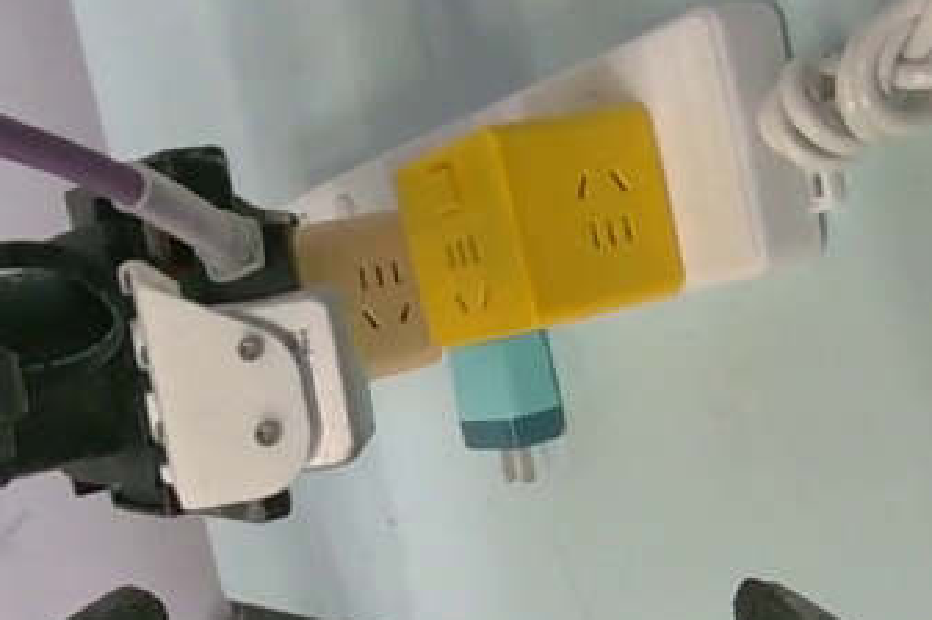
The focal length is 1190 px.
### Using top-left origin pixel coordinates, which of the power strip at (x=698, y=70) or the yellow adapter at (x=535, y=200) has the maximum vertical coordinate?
The yellow adapter.

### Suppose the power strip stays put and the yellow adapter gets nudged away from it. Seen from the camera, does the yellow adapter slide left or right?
Left.

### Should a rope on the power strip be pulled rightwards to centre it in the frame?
No.

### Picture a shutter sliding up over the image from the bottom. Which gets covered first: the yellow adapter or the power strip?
The yellow adapter.

